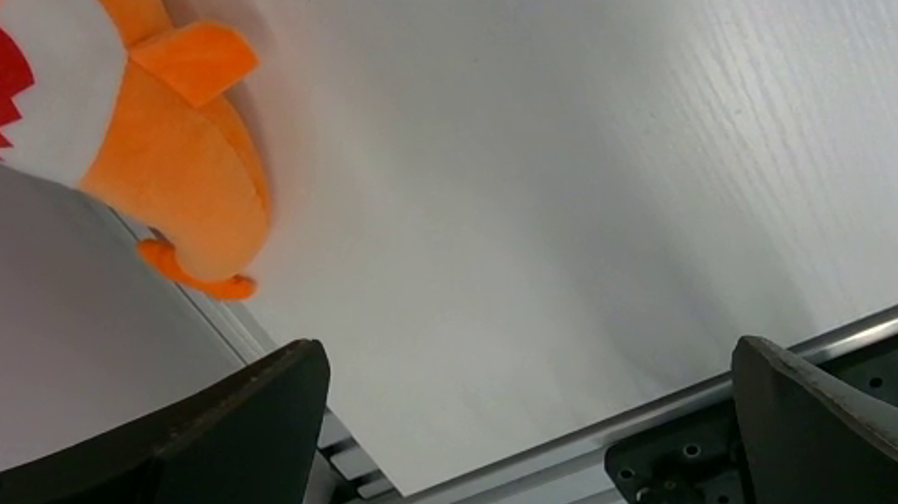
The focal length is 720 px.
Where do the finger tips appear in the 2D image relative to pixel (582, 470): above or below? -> In the 2D image, the finger tips are above pixel (582, 470).
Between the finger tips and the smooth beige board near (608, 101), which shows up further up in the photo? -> The smooth beige board near (608, 101) is further up in the photo.
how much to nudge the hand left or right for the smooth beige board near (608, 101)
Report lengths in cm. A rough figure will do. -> 4 centimetres to the right, roughly.
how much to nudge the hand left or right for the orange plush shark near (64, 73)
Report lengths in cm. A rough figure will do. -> 17 centimetres to the left, roughly.
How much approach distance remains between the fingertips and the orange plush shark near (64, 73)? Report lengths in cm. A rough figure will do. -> 13 centimetres more.
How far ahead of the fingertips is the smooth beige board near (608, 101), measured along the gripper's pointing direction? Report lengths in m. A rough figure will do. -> The smooth beige board near (608, 101): 0.18 metres.
